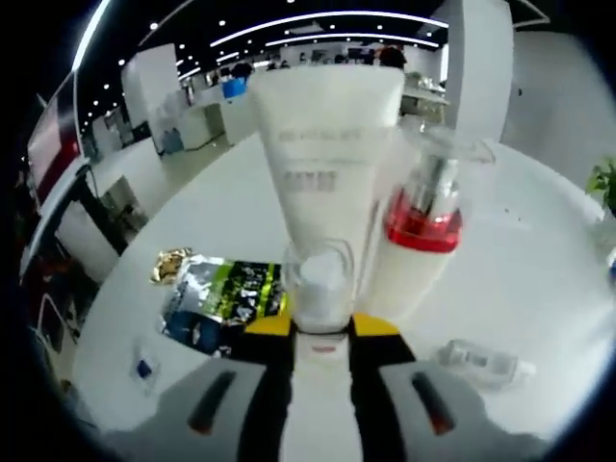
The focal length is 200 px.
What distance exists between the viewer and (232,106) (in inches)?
88.75

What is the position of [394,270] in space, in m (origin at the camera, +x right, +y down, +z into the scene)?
(0.037, 0.022, 0.094)

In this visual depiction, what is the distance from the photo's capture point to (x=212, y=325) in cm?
16.7

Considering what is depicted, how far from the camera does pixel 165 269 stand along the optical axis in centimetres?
22.1

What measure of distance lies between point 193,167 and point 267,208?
2.815m

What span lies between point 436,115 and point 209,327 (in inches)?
145.47

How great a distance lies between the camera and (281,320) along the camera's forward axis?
98 mm

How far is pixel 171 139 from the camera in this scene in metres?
2.992

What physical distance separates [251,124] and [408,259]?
290.0 centimetres

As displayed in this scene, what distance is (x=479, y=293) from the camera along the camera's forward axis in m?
0.170

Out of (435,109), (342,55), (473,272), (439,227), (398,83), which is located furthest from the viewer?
(342,55)

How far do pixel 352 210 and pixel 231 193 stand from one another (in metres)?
0.313

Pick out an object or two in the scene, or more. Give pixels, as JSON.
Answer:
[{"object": "clear cap", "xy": [319, 281]}]

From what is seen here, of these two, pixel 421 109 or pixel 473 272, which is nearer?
pixel 473 272

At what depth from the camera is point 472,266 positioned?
19.7 centimetres

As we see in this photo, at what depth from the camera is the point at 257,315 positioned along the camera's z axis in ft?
0.582

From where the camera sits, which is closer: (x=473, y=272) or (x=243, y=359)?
(x=243, y=359)

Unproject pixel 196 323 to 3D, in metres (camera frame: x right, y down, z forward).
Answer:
(-0.132, 0.105, 0.167)
